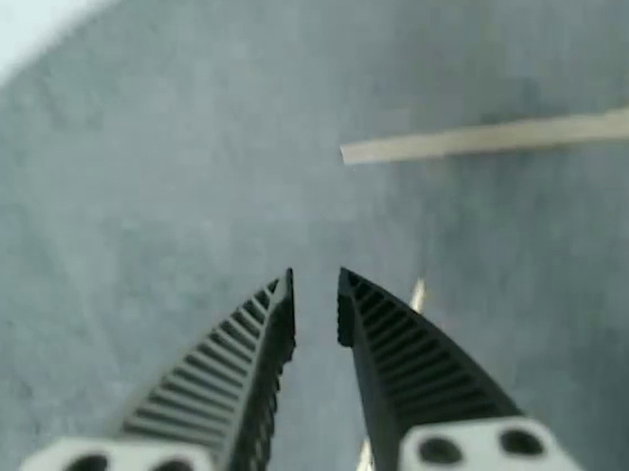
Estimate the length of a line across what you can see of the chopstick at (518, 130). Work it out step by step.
Real span ≈ 1.5 cm
Opposite edges: (517, 121), (520, 148)
Apparent span = √((520 - 517)² + (148 - 121)²) = 27 px
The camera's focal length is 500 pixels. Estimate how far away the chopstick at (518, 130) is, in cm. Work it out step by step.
Depth = focal length · real span / apparent span = 500 · 1.5 / 27 = 27.8 cm
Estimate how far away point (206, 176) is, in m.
0.310
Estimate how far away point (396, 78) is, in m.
0.285
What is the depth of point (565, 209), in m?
0.259
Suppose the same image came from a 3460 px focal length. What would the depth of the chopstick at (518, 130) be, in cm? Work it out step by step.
Depth = focal length · real span / apparent span = 3460 · 1.5 / 27 = 192.2 cm
